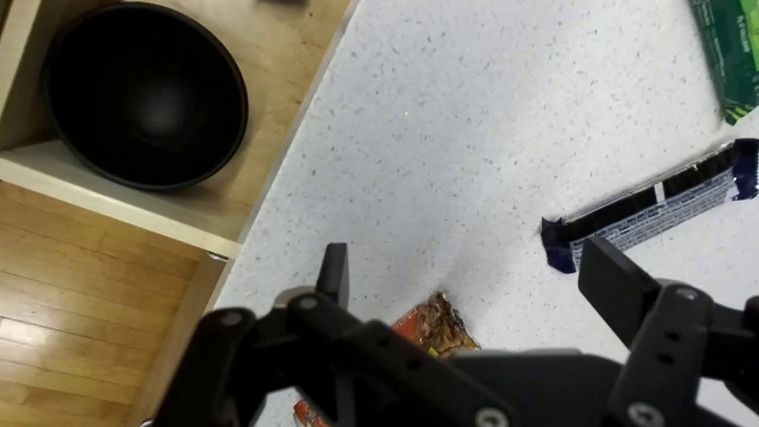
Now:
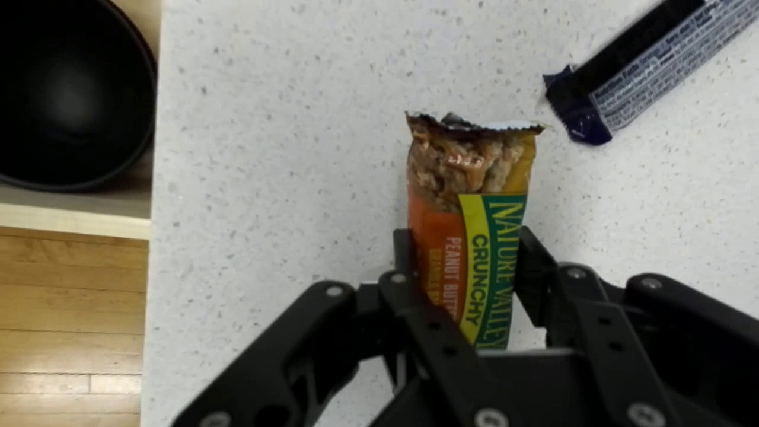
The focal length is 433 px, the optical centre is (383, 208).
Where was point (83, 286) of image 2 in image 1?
[26, 227]
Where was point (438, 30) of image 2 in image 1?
[483, 171]
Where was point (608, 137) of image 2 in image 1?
[573, 271]
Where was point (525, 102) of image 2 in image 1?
[524, 232]
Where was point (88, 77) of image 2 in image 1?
[177, 94]
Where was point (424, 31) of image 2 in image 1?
[474, 170]
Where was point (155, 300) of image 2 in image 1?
hidden
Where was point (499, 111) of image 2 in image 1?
[505, 233]
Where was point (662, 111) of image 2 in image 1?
hidden
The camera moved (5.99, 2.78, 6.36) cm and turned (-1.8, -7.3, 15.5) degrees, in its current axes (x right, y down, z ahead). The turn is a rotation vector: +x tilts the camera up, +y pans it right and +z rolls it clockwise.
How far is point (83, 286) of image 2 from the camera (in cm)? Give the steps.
Match in image 1: (26, 227)
Lens distortion: small
Corrected for the turn = (26, 227) rotated by (1.8, 7.3, -15.5) degrees = (125, 292)
Parallax in x = 125 - 83 = 42 px
Pixels from centre = 125 - 383 = -258 px
Depth = (focal length · move right - pixels from centre · move ahead) / parallax = (433 · 5.99 - (-258) · 6.36) / 42 = (2593.67 - (-1640.88)) / 42 = 4234.55 / 42 = 100.8 cm
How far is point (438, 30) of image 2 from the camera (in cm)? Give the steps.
Match in image 1: (483, 171)
Lens distortion: small
Corrected for the turn = (483, 171) rotated by (1.8, 7.3, -15.5) degrees = (527, 122)
Parallax in y = 122 - 30 = 92 px
Pixels from centre = 122 - 208 = -86 px
Depth = (focal length · move down - pixels from centre · move ahead) / parallax = (433 · 2.78 - (-86) · 6.36) / 92 = (1203.74 - (-546.96)) / 92 = 1750.7 / 92 = 19.0 cm
